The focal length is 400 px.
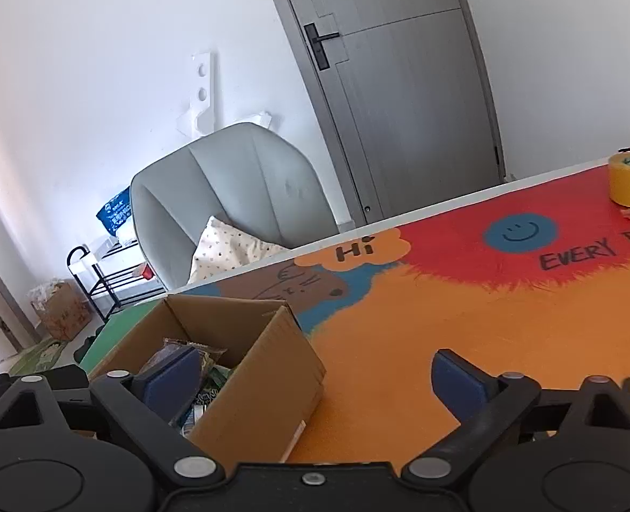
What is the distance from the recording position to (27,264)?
2293 millimetres

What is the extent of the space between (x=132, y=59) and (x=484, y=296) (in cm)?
198.5

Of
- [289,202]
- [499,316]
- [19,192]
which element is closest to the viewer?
[499,316]

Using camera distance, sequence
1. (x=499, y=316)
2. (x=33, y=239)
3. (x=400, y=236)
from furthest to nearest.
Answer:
(x=33, y=239) > (x=400, y=236) > (x=499, y=316)

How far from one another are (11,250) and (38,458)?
3.04 metres

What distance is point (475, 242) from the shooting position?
0.46 m

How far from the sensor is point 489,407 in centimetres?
7.5

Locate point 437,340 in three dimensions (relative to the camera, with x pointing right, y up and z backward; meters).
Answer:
(0.112, -0.077, -0.349)

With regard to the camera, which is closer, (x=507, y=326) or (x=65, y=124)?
(x=507, y=326)

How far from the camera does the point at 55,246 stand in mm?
2221

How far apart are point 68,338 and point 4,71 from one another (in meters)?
1.74

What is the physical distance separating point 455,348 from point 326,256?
0.26m

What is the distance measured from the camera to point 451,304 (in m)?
0.38

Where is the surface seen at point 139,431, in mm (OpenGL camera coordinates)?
(-32, -32, -64)

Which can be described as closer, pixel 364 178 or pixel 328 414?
pixel 328 414

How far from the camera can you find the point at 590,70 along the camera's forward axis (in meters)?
0.86

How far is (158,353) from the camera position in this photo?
353mm

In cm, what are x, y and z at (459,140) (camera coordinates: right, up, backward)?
(73.3, 58.7, -188.6)

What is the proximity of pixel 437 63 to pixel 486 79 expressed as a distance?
259 millimetres

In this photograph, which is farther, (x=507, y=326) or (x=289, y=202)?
(x=289, y=202)

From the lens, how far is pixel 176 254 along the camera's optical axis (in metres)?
0.88

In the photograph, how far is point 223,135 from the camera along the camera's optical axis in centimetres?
99.9

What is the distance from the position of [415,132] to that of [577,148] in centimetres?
89.5
